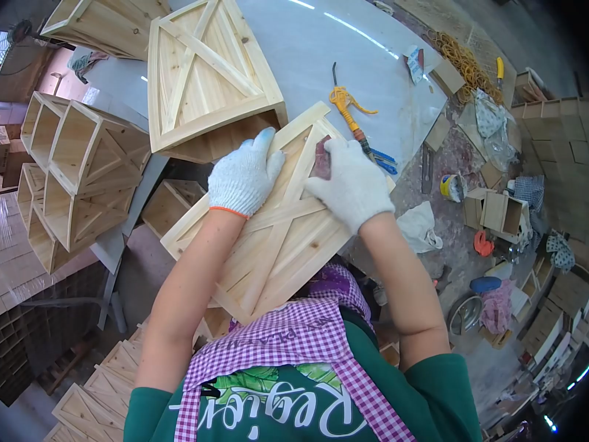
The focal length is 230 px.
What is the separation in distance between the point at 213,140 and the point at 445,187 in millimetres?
658

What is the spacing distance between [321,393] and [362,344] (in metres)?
0.082

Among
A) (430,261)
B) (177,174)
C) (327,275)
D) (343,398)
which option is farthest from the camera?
(177,174)

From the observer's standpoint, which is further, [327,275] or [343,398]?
[327,275]

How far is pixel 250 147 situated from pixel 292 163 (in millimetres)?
74

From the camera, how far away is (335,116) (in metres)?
0.532

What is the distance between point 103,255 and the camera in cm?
87.7

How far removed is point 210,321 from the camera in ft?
3.431

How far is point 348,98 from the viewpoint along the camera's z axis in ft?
1.662

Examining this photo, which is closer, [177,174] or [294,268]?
[294,268]

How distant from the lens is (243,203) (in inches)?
12.57

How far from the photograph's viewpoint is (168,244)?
35.5cm

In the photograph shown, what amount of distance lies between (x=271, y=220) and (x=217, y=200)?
0.094 metres

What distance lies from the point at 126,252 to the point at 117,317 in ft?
2.393

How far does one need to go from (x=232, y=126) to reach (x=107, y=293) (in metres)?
1.783

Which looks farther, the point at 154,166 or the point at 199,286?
the point at 154,166

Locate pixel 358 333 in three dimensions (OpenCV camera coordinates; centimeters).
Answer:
(8.5, 14.2, 25.5)

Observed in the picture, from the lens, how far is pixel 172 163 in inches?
43.51

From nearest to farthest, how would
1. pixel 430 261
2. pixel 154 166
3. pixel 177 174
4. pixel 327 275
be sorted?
pixel 327 275 < pixel 430 261 < pixel 154 166 < pixel 177 174

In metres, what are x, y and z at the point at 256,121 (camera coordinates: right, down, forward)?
(-0.091, -0.251, 0.523)

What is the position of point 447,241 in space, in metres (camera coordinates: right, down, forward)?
(0.501, 0.063, 0.613)

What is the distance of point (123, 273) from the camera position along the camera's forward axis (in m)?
1.375

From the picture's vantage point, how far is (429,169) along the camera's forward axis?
574mm
